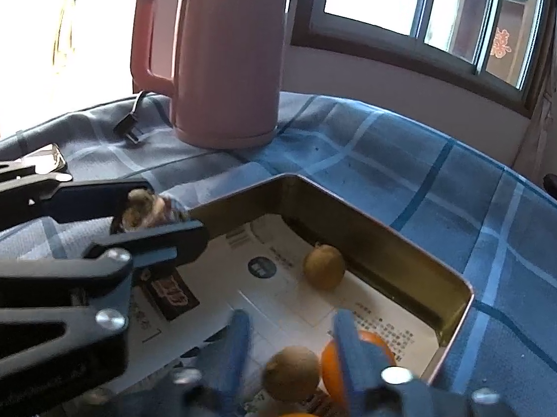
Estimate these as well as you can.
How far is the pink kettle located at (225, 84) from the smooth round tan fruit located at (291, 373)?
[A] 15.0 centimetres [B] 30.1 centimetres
B
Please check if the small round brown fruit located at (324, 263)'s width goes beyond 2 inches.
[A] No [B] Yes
A
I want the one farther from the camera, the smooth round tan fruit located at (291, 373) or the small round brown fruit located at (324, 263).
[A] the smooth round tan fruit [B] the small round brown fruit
B
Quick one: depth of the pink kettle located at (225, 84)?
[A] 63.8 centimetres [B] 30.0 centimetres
B
